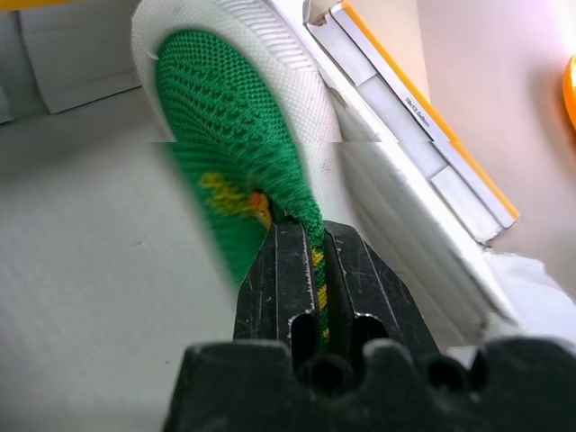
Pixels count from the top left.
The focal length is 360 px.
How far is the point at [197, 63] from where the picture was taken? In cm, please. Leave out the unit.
10.3
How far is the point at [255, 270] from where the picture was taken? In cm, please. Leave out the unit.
7.3
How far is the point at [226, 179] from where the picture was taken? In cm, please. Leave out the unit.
11.2
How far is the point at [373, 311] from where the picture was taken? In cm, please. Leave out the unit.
6.4
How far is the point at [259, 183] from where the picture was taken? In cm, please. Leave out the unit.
9.9
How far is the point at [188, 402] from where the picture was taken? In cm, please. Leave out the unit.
5.0
